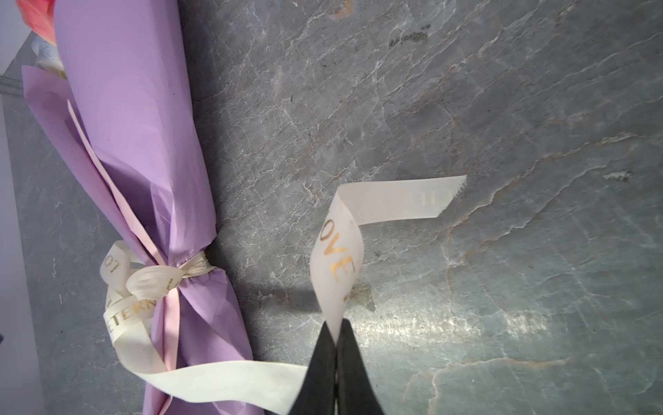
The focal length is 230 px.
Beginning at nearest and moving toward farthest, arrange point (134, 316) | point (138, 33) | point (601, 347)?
1. point (601, 347)
2. point (138, 33)
3. point (134, 316)

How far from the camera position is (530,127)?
0.457 feet

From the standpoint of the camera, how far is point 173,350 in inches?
7.52

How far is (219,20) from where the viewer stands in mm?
239

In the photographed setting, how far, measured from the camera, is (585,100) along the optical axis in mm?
129

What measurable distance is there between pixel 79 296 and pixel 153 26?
45.7 centimetres

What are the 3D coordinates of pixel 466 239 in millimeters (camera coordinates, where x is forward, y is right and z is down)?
(155, 87, 25)

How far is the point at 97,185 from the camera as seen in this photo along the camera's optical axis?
227 mm

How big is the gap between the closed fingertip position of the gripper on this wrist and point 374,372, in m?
0.12

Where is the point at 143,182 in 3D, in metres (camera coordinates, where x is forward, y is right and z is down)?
(0.214, -0.177, -0.015)

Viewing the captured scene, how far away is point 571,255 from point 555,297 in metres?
0.03

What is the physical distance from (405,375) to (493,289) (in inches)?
3.49

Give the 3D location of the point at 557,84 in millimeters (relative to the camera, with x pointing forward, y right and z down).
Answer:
(134, 128, -62)

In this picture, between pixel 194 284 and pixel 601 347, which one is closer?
pixel 601 347

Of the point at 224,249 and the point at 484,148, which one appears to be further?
the point at 224,249

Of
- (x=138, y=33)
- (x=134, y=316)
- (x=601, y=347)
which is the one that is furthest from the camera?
(x=134, y=316)

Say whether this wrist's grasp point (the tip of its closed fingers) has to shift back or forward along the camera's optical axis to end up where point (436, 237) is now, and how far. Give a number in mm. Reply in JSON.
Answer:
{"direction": "forward", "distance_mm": 68}

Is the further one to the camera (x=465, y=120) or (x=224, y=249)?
(x=224, y=249)

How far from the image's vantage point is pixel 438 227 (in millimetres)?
162

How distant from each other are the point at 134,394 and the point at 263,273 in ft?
1.01

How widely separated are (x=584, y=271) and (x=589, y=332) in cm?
3.3

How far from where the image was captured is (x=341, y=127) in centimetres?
18.8

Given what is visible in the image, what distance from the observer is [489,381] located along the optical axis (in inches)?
6.00

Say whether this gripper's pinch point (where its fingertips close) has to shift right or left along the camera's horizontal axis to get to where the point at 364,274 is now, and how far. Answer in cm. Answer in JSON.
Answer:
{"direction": "right", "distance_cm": 2.4}

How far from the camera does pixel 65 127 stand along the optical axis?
0.25 metres

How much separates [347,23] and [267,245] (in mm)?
190

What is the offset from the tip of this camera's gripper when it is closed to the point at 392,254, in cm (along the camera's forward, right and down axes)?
(8.1, 4.4, -1.2)
